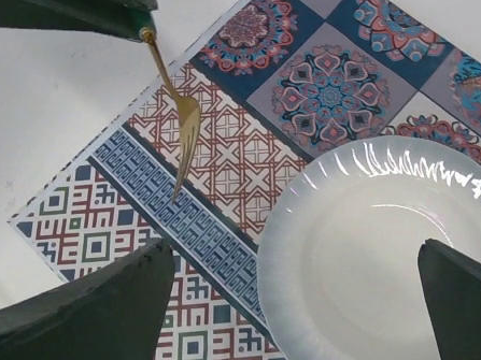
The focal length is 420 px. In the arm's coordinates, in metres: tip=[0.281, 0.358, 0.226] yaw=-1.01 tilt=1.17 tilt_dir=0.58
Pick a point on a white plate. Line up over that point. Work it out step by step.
White plate: at (343, 303)
Spot straight below the gripper: (310, 287)
Error right in the picture ≈ 0.026 m
Error up in the picture ≈ -0.012 m
Picture right, in the arm's axes = (cos(yaw), sin(yaw)) = (cos(-1.01), sin(-1.01)) = (0.532, -0.847)
Picture up, in the arm's axes = (-sin(yaw), cos(yaw)) = (0.847, 0.532)
Move = error right · picture right + error up · picture up = 0.026 · (0.532, -0.847) + (-0.012) · (0.847, 0.532) = (0.004, -0.028) m
Goal = tip + move = (0.281, 0.358) + (0.004, -0.028) = (0.285, 0.330) m
Distance to move = √(0.004² + (-0.028)²) = 0.028 m
Already lined up (within 0.02 m)? 0.028 ≥ 0.02, so no
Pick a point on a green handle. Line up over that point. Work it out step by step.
Green handle: at (142, 18)
Spot straight below the gripper: (310, 287)
Error right in the picture ≈ -0.090 m
Error up in the picture ≈ 0.137 m
Picture right, in the arm's axes = (cos(yaw), sin(yaw)) = (cos(-1.01), sin(-1.01)) = (0.532, -0.847)
Picture up, in the arm's axes = (-sin(yaw), cos(yaw)) = (0.847, 0.532)
Move = error right · picture right + error up · picture up = -0.090 · (0.532, -0.847) + 0.137 · (0.847, 0.532) = (0.068, 0.149) m
Goal = tip + move = (0.281, 0.358) + (0.068, 0.149) = (0.349, 0.507) m
Distance to move = √(0.068² + 0.149²) = 0.164 m
Already lined up (within 0.02 m)? 0.164 ≥ 0.02, so no
